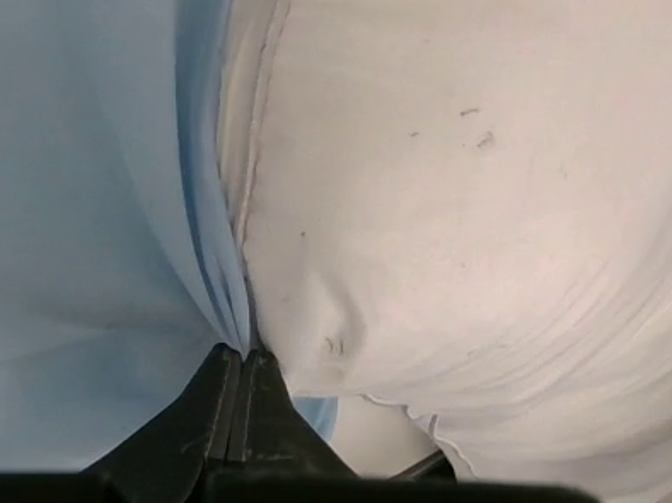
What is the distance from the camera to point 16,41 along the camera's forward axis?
250 millimetres

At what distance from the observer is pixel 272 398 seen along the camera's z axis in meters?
0.109

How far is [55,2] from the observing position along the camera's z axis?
0.823ft

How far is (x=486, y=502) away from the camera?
3.4cm

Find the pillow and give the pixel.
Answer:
[505,181]

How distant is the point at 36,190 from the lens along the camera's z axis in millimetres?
269

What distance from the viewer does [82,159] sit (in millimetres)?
270

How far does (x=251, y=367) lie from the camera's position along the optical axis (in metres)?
0.127

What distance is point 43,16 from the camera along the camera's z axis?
25.1 cm
